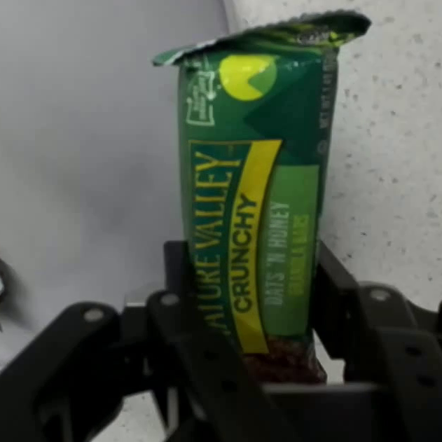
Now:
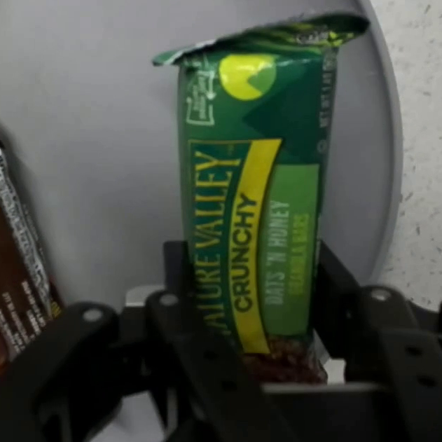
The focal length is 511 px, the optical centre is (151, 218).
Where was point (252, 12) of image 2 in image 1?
out of view
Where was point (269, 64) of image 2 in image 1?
moved
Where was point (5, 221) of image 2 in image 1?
out of view
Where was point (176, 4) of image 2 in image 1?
out of view
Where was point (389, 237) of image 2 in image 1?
hidden
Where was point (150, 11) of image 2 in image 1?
out of view
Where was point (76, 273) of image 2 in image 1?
out of view
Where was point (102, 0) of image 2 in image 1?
out of view
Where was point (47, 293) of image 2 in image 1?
out of view
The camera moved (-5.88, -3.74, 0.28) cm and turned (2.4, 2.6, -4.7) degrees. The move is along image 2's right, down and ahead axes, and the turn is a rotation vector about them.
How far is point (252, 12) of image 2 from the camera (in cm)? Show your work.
Same point in image 1: out of view, so can't triangulate
Estimated depth: about 18.1 cm
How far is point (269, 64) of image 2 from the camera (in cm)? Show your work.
Same point in image 1: it moved, so can't triangulate
Estimated depth: about 12.0 cm
